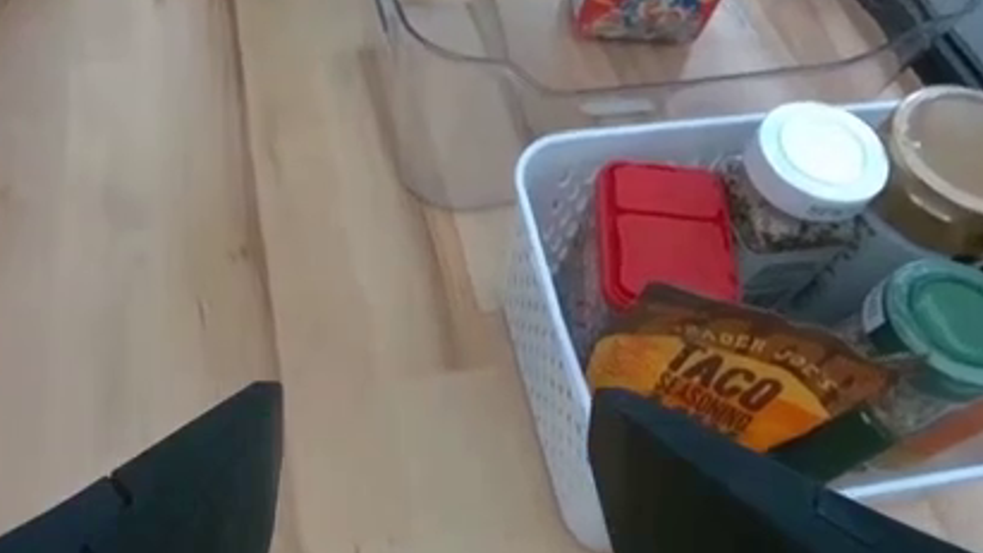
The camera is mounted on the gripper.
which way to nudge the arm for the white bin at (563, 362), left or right Right
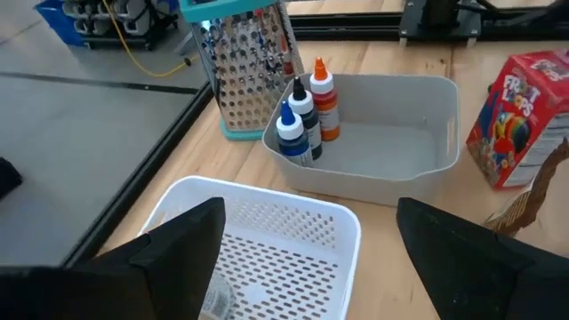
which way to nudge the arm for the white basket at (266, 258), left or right Left
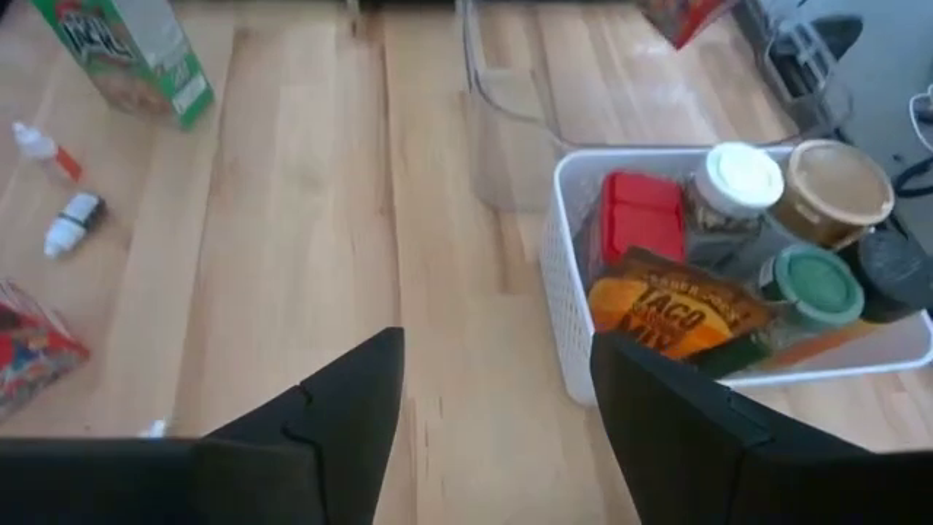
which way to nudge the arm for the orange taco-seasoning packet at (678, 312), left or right Right
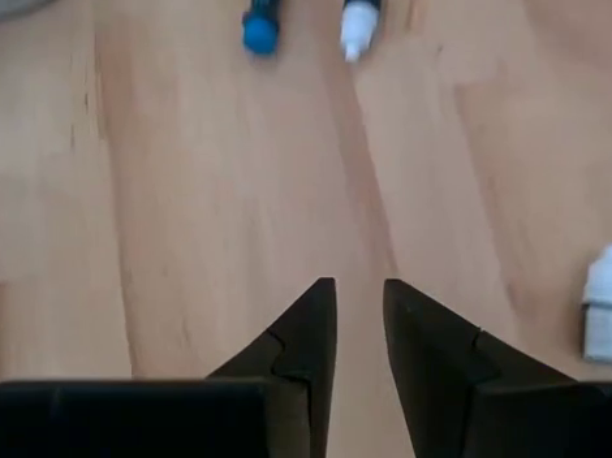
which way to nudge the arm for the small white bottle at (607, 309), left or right Right
